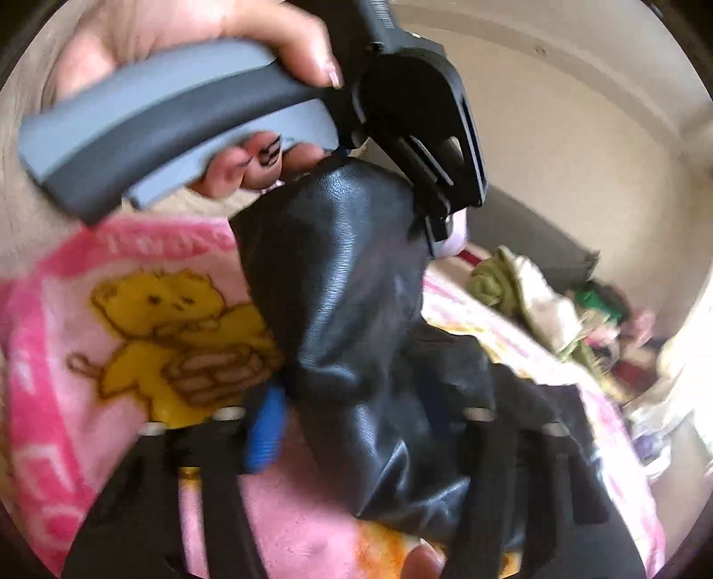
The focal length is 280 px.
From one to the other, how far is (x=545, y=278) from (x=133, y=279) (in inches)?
86.85

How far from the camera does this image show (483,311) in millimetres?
676

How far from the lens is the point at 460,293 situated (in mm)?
724

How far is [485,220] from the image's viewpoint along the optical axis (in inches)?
73.45

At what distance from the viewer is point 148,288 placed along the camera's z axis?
20.0 cm

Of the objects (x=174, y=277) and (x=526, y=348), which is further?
(x=526, y=348)

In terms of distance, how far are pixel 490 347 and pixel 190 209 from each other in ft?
2.018

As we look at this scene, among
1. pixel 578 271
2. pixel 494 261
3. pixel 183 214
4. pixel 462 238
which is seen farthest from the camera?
pixel 578 271

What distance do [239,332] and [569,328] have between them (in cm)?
105.0

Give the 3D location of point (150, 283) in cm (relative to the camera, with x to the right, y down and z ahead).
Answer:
(-19.4, -0.9, 20.8)

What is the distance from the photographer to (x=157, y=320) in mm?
179

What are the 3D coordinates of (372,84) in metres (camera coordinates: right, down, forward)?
(0.008, -0.086, 0.090)

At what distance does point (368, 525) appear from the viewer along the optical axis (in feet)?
0.391

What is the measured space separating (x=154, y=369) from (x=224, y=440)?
12.5cm

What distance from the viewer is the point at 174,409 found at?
127 millimetres

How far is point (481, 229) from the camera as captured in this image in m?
1.883

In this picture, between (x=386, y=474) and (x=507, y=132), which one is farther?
(x=507, y=132)
